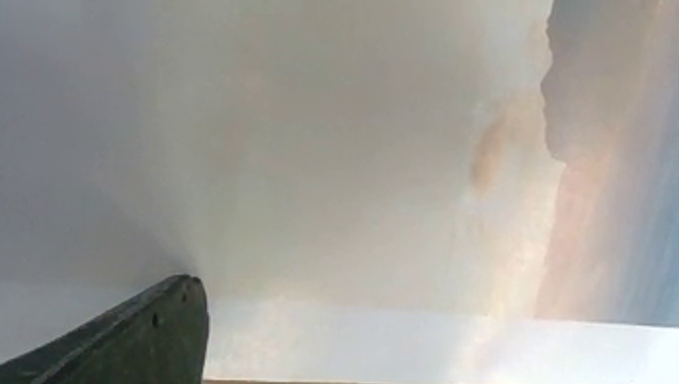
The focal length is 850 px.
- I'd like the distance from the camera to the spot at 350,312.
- Approximately 0.173 m.
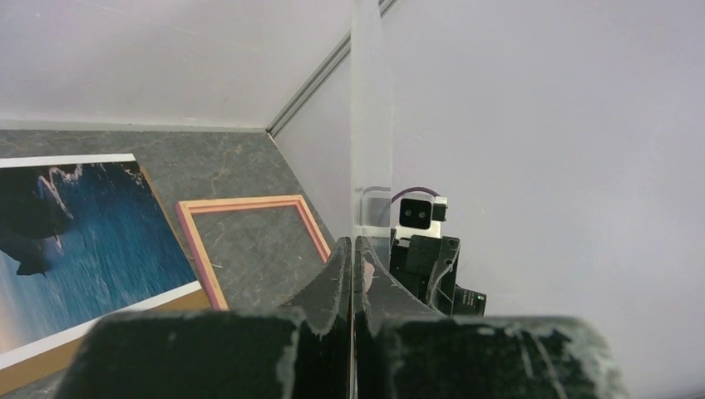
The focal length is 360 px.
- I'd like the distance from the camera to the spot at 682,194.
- Approximately 0.619 m.
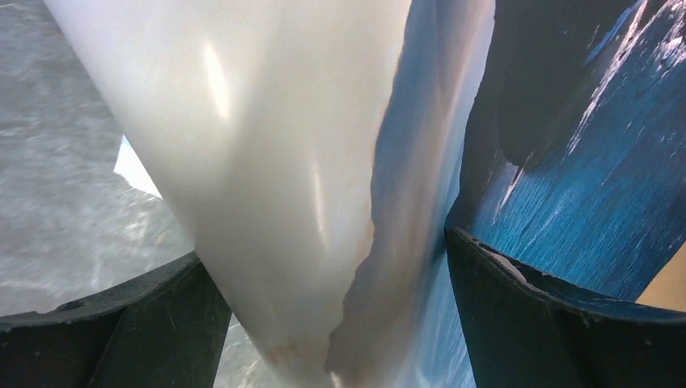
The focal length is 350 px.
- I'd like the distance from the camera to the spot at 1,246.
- Approximately 0.145 m.
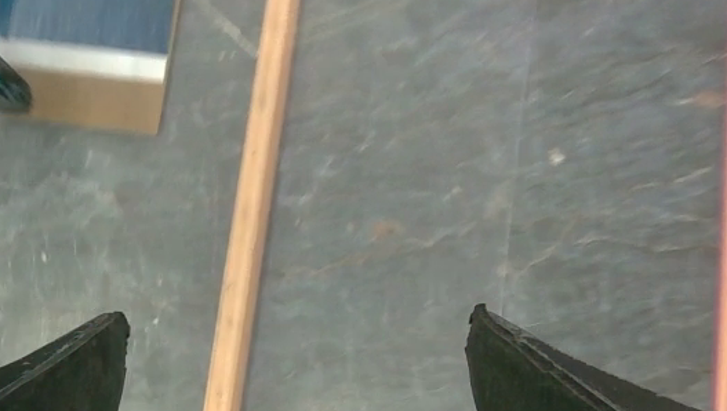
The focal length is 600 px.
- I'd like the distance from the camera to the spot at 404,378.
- Approximately 0.365 m.
